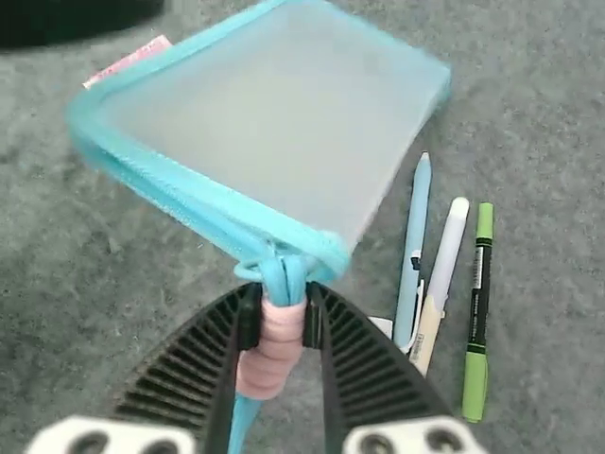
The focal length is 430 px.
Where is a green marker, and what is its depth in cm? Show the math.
Location: (476, 304)
Edge pixels: (472, 422), (488, 202)
Span in the image = sqrt((488 - 472)^2 + (422 - 202)^2) = 221 px
Physical span ≈ 13.9 cm
Distance from the camera = focal length * physical span / span in the image = 430 * 13.9 / 221 = 27.0 cm
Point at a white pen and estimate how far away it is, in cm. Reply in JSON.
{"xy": [442, 275], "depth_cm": 27.4}
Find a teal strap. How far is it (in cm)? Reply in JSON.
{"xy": [281, 275], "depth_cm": 12.9}
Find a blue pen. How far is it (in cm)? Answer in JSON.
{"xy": [414, 247], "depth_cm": 27.7}
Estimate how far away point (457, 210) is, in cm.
28.5
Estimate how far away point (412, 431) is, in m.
0.075
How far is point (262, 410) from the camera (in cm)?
25.3
